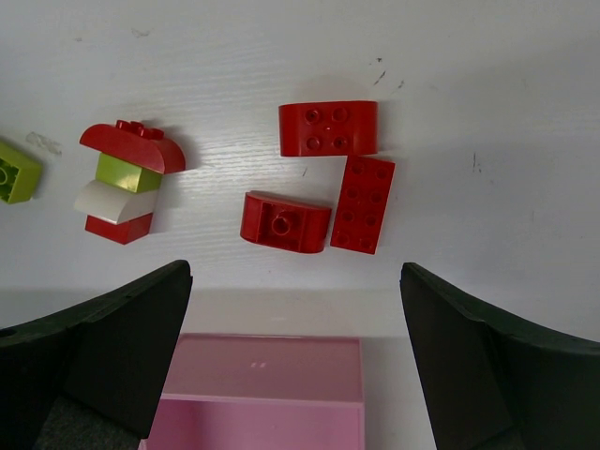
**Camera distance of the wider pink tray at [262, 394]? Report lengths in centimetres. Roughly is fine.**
22 centimetres.

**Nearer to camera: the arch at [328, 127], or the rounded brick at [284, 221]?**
The arch.

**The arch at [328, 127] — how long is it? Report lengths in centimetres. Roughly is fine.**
6 centimetres.

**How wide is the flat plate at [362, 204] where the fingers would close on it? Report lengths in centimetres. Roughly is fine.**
3 centimetres.

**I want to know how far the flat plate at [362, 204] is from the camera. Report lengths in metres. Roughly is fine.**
0.24 metres.

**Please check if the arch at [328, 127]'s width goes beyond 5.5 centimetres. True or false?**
False.

